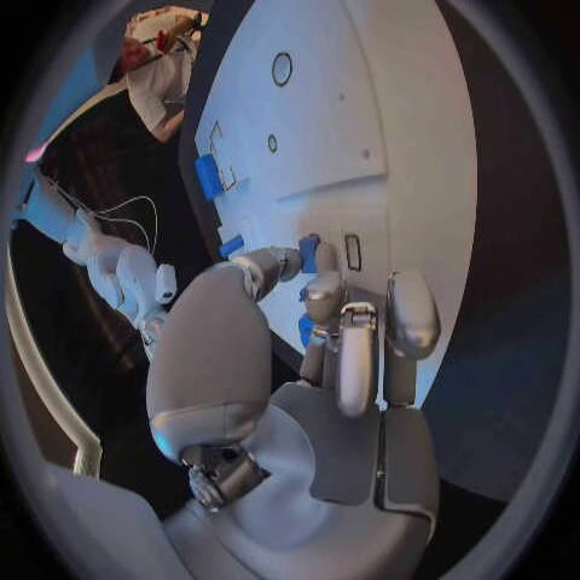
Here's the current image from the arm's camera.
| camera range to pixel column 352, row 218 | 0.105 meters |
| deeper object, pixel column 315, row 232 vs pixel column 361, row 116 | pixel column 315, row 232 |
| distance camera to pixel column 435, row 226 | 0.069 meters |
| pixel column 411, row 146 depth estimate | 0.061 meters |
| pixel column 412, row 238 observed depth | 0.083 meters |
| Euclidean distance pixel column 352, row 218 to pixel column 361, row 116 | 0.053 meters |
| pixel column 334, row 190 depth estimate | 0.110 meters |
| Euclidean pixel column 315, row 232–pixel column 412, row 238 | 0.077 meters |
